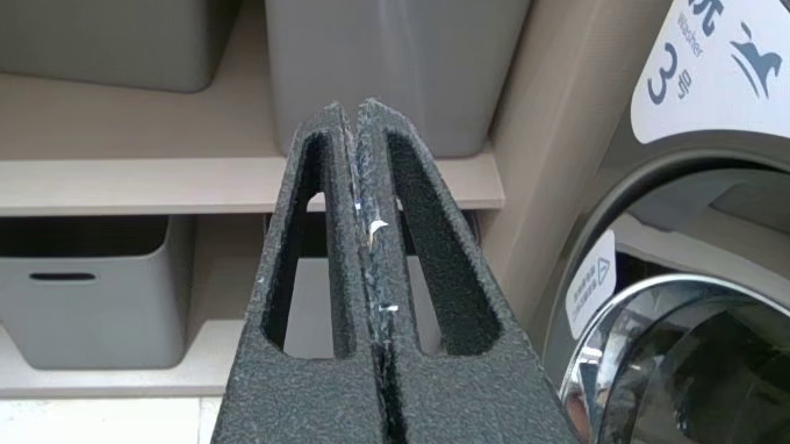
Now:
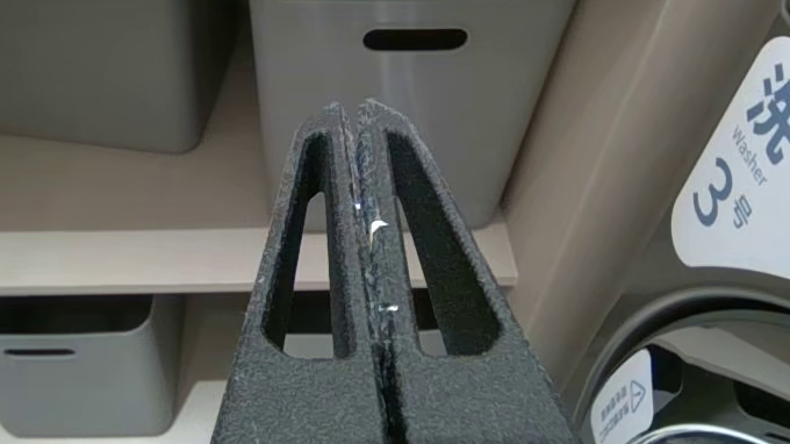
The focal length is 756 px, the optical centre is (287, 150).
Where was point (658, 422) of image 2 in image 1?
[621, 286]
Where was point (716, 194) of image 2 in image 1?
[665, 75]
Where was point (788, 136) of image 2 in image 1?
[718, 9]
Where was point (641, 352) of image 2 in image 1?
[607, 233]
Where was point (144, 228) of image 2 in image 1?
[161, 156]
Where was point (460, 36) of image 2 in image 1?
out of view
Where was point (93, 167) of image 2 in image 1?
[112, 105]
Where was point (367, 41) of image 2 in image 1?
out of view
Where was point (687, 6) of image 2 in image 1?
out of view
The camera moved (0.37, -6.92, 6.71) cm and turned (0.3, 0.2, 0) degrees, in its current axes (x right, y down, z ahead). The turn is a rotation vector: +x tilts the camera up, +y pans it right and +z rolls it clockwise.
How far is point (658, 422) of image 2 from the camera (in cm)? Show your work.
Match in image 1: (621, 286)
Lens distortion: small
Corrected for the turn = (621, 286) rotated by (-0.3, -0.2, 0) degrees = (618, 290)
Shift in y = 290 − 422 = -132 px
Pixels from centre = 290 − 150 = 140 px
Depth = (focal length × move down − pixels from centre × move ahead) ÷ shift = (756 × (-6.92) − 140 × 6.71) ÷ (-132) = (-5231.52 − 939.4) ÷ (-132) = -6170.92 ÷ (-132) = 46.7 cm
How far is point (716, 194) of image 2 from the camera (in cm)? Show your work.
Match in image 1: (665, 75)
Lens distortion: small
Corrected for the turn = (665, 75) rotated by (-0.3, -0.2, 0) degrees = (662, 79)
Shift in y = 79 − 194 = -115 px
Pixels from centre = 79 − 150 = -71 px
Depth = (focal length × move down − pixels from centre × move ahead) ÷ shift = (756 × (-6.92) − (-71) × 6.71) ÷ (-115) = (-5231.52 − (-476.41)) ÷ (-115) = -4755.11 ÷ (-115) = 41.3 cm
